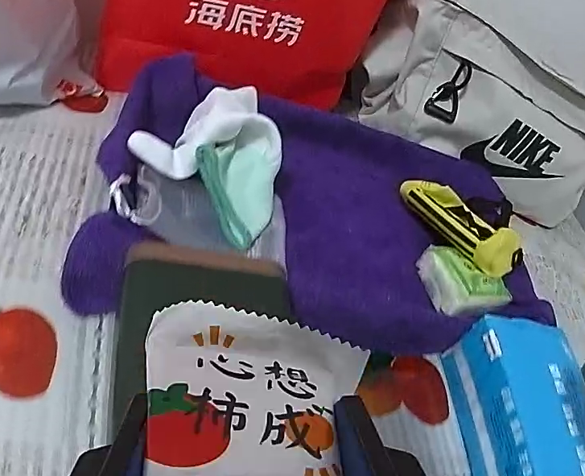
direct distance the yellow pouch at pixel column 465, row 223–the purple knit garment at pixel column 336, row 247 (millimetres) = 112
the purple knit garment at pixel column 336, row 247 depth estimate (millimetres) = 360
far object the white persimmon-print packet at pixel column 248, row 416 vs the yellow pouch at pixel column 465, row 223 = yellow pouch
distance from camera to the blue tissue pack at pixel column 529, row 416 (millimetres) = 250
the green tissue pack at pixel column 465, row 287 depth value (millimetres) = 345
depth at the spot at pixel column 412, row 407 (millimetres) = 295
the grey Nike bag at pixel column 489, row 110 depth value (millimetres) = 449
